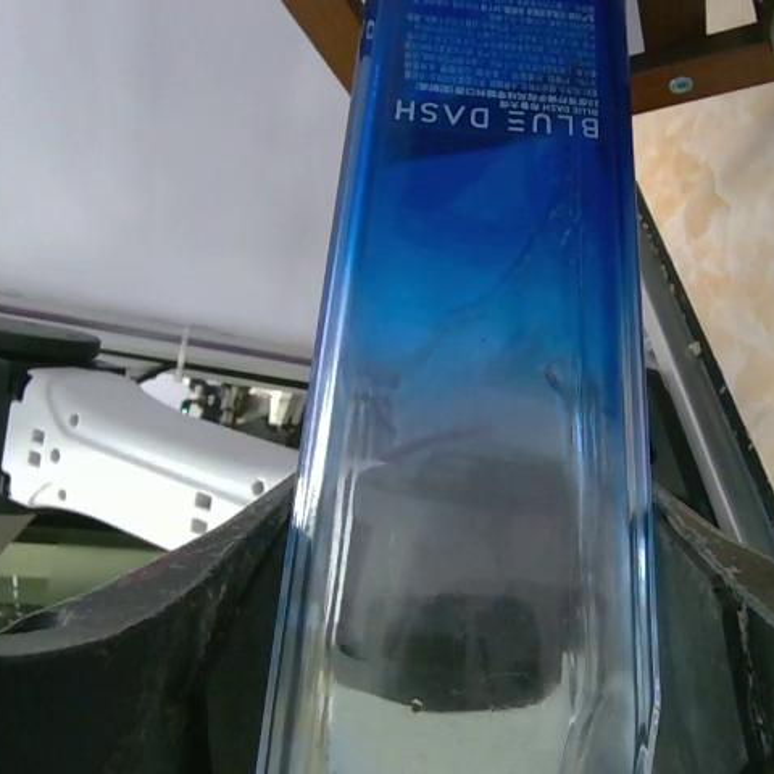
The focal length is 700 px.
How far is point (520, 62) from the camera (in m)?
0.145
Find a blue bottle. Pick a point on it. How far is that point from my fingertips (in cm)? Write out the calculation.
Where the fingertips would meet: pixel (473, 488), depth ≈ 14.9 cm
Blue bottle: pixel (465, 661), depth ≈ 10.0 cm
Forward = object depth - fingertip depth = 10.0 - 14.9 = -4.9 cm
Right of the fingertips ≈ 0.0 cm
Down from the fingertips ≈ 1.9 cm
Straight-line distance = √(forward² + right² + down²) = √((-4.9)² + 0.0² + 1.9²) = 5.3 cm
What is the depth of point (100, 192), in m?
0.470
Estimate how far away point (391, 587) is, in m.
0.103
